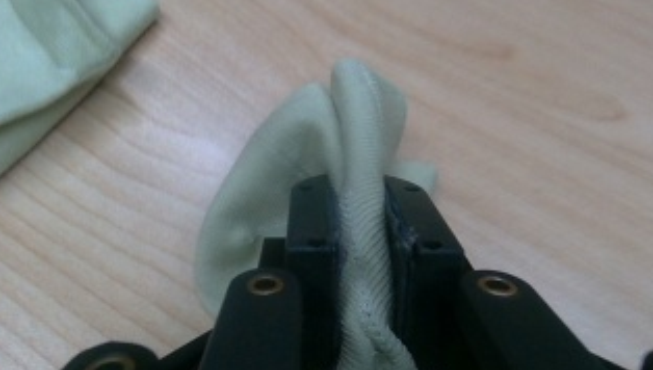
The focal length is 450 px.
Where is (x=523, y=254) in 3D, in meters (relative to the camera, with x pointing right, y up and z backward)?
(0.055, -0.020, -0.128)

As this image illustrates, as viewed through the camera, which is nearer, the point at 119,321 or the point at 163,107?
the point at 119,321

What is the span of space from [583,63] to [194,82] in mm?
138

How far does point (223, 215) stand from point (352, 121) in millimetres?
37

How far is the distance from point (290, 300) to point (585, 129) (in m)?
0.130

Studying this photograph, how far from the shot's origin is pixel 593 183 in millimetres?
143

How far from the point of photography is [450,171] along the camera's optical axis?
13.8 centimetres

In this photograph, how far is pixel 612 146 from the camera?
0.151 metres

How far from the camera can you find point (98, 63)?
0.123 metres

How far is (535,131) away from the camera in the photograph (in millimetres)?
149

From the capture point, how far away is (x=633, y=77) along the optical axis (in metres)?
0.168

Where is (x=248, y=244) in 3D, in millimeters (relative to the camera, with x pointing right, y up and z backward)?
(-17, -13, -97)

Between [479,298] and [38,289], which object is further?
[38,289]

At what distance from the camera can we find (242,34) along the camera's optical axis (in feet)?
0.502

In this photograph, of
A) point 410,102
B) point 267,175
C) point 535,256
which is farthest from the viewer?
point 410,102

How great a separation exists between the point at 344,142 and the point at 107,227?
0.215ft

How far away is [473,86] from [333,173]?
0.078 metres

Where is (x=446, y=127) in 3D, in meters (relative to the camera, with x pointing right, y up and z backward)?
(0.038, 0.018, -0.146)

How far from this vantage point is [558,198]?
0.454 feet

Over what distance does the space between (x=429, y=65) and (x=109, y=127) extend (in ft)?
0.345

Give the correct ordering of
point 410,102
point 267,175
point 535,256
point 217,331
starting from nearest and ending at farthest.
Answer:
point 217,331 < point 267,175 < point 535,256 < point 410,102

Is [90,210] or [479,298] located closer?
[479,298]

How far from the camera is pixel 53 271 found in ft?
0.355
